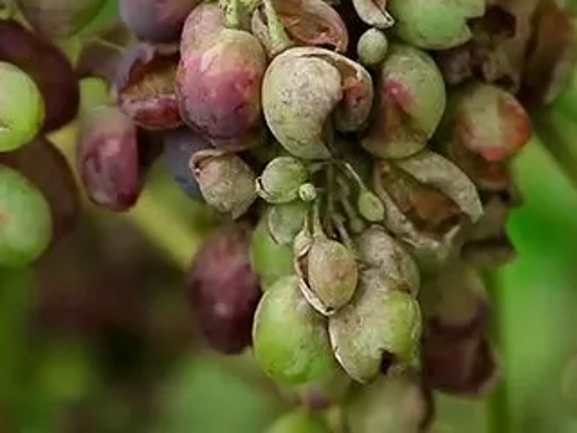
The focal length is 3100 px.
What's the depth to the point at x=224, y=248?
Answer:
About 44.2 cm from the camera.
What's the depth to the purple grape located at x=224, y=289?
Answer:
About 44.0 cm from the camera.
What's the depth to the grape cluster located at x=350, y=92?
Answer:
About 39.0 cm from the camera.
